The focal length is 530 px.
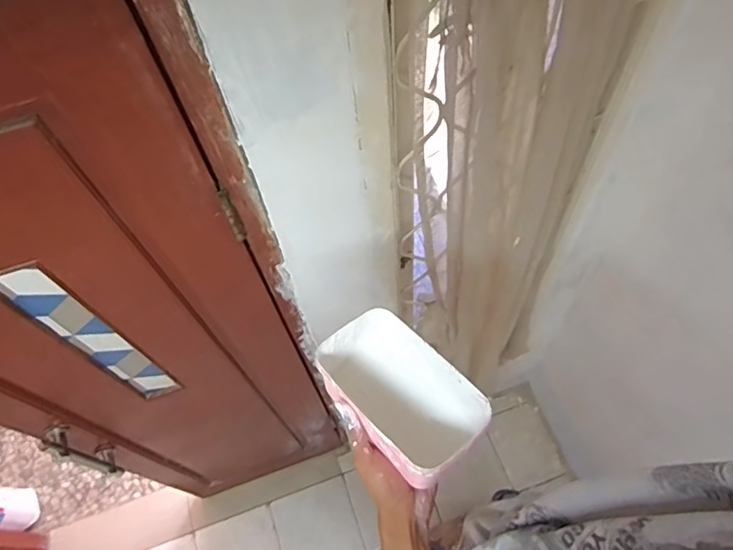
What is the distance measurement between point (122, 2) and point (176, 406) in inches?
50.34

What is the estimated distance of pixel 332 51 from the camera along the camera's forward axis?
0.584 meters

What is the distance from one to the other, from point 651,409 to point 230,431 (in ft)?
4.266

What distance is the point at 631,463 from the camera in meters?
1.385

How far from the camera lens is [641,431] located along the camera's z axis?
133.8cm

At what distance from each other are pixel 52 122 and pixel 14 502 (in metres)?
2.099

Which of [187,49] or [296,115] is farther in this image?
[296,115]

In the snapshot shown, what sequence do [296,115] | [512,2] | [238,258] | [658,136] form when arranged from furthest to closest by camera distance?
1. [658,136]
2. [238,258]
3. [296,115]
4. [512,2]

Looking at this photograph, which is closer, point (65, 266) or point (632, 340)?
point (65, 266)

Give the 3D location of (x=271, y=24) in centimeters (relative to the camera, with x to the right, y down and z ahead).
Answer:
(-9.5, -25.0, 53.2)

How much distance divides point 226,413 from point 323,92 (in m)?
1.355

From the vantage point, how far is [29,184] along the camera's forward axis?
2.055 ft

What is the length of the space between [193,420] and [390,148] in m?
1.263

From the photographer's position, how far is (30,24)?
1.551 feet

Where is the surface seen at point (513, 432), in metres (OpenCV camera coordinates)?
(0.572, 0.614, 2.074)

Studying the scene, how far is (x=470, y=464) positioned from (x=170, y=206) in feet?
5.784

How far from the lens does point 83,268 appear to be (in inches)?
31.10

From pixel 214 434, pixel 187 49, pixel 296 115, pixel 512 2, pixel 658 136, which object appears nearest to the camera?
pixel 187 49

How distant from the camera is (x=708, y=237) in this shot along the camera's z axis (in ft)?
3.481

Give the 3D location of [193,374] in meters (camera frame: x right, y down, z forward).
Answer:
(-0.385, 0.220, 1.182)

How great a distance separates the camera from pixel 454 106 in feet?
2.300

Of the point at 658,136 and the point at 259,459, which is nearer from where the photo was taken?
the point at 658,136

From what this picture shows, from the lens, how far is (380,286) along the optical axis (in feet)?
3.537
